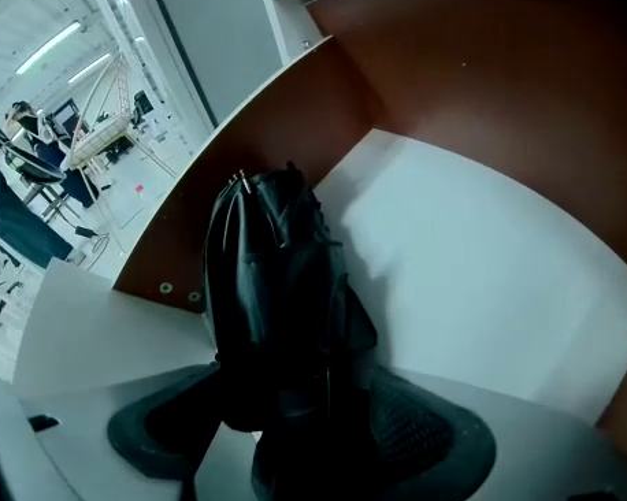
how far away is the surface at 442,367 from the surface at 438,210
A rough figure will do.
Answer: 10 centimeters
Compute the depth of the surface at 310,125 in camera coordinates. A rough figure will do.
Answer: 16 centimeters
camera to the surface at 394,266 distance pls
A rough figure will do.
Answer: 14 centimeters
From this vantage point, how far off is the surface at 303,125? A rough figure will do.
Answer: 16 centimeters
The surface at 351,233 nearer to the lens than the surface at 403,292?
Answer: no
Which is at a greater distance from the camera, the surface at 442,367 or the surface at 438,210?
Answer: the surface at 438,210
